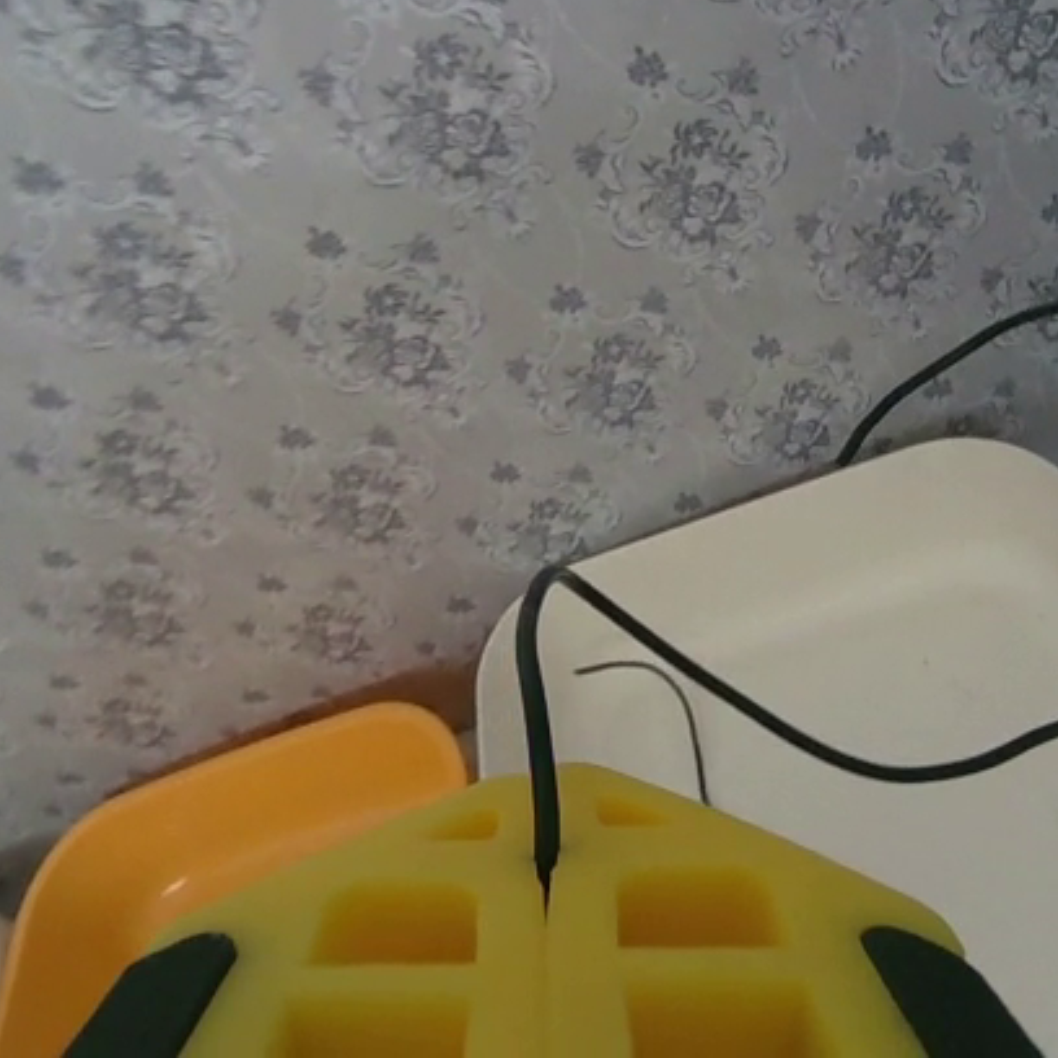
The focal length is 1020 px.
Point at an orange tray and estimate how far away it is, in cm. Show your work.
Location: (203, 831)
Endpoints: (2, 983), (414, 708)
Apparent size = √((414 - 2)² + (983 - 708)²) = 495 px
Real size ≈ 23.2 cm
Distance = focal length × real size / apparent size = 1020 × 23.2 / 495 = 47.8 cm
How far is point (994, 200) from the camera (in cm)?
36.3
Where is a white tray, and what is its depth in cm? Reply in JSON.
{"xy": [924, 602], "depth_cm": 44.7}
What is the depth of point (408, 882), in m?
0.07
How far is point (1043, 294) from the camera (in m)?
0.40
